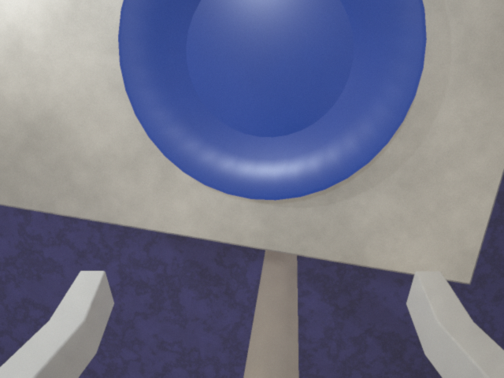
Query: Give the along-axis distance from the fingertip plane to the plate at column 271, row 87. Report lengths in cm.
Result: Close to 22.5 cm.
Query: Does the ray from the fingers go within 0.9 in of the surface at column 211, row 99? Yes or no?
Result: No
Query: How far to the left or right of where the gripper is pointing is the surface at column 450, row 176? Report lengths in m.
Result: Estimate: 0.149 m right.
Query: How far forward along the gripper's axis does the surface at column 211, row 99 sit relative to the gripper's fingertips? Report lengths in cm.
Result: 22.6 cm forward.
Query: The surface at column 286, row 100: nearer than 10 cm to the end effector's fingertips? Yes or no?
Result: No
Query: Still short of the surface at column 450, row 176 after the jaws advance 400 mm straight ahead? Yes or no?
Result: No
